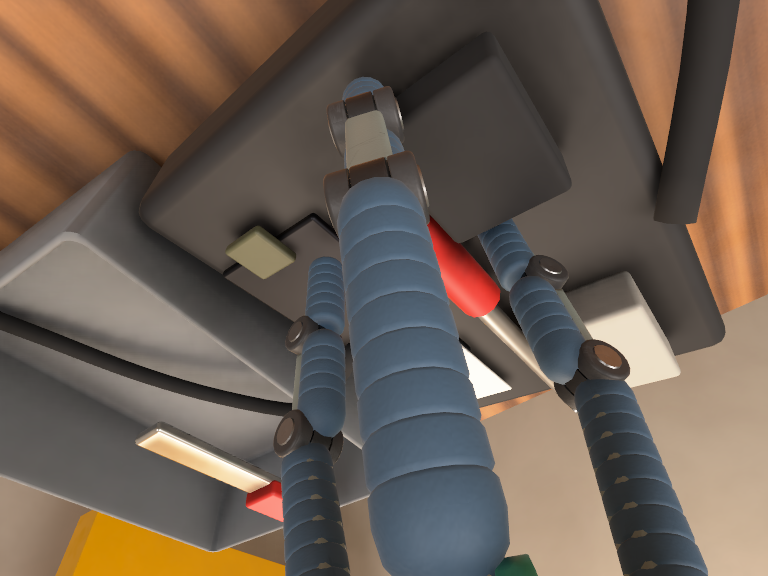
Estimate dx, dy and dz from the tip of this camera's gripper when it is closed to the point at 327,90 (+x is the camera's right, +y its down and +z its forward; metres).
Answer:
(-0.026, -0.045, -0.014)

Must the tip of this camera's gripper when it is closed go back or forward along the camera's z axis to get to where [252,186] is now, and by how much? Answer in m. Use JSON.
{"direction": "forward", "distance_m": 0.020}

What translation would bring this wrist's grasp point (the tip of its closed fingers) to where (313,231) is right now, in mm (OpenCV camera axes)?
(-39, 0, 33)

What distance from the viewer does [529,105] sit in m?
0.144

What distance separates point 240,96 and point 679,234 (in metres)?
0.207

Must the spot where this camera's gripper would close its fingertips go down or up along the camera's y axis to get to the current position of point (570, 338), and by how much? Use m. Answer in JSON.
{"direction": "down", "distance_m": 0.041}

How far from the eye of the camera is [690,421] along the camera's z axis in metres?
1.240

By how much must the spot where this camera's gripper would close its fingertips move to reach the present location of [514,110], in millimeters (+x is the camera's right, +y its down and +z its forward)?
(35, -29, -35)

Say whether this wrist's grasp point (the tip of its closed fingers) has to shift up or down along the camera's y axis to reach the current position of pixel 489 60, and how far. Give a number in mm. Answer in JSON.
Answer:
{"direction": "up", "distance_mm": 40}

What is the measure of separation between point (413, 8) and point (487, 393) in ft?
0.822

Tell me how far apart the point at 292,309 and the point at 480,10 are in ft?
0.569

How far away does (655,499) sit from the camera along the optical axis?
97mm

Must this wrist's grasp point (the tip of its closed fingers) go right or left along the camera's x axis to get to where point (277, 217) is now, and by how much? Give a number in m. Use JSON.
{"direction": "left", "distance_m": 0.056}

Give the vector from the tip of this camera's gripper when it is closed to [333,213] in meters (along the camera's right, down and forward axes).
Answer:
(-0.015, 0.012, -0.092)

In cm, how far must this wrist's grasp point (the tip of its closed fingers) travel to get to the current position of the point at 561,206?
7.5

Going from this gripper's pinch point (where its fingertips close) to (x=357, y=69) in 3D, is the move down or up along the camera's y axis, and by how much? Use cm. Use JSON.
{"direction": "up", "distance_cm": 4.9}

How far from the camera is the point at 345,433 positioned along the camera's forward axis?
0.312 m

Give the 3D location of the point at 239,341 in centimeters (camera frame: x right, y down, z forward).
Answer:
(-8.3, 3.1, 25.5)

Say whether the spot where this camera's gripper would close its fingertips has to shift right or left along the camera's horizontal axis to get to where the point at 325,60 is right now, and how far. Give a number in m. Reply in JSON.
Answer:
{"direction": "left", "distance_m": 0.026}

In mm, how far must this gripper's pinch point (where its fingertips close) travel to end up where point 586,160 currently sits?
79
